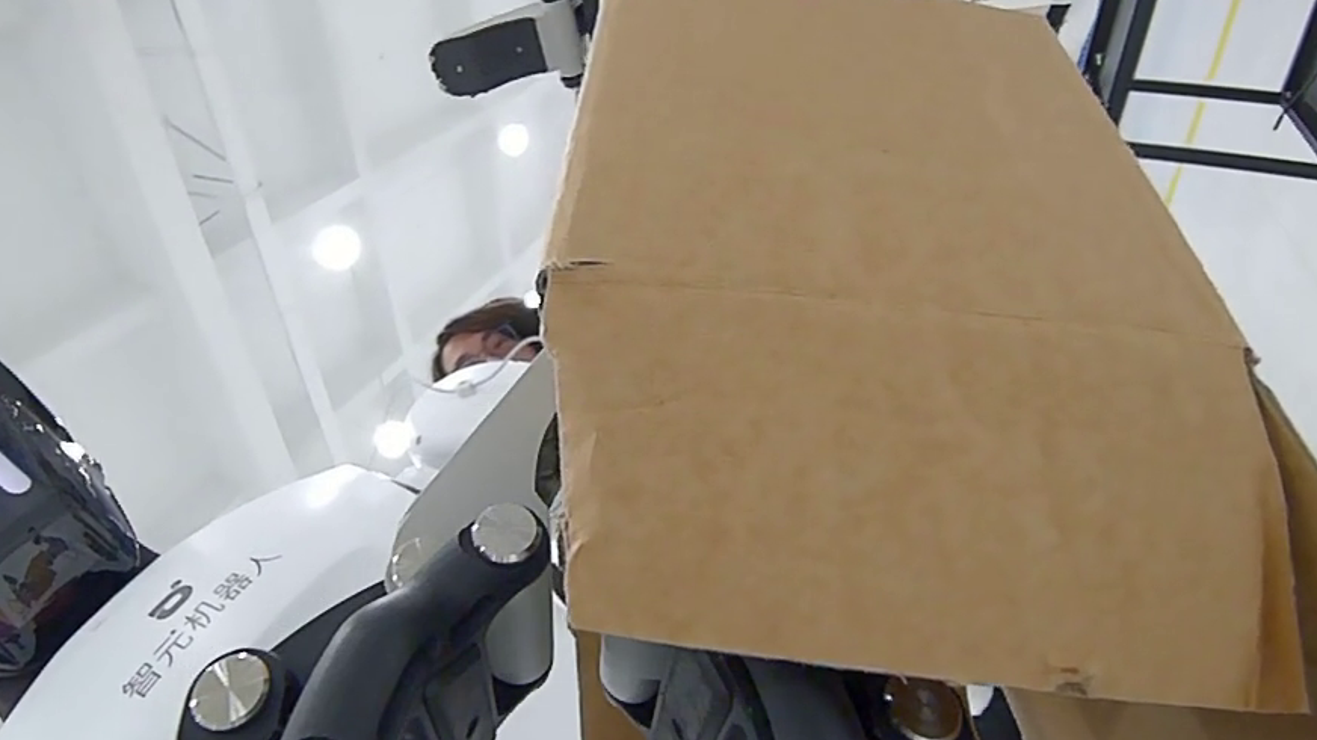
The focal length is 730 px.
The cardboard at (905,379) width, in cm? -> 7.1 centimetres.
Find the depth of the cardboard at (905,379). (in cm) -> 6.9 centimetres.
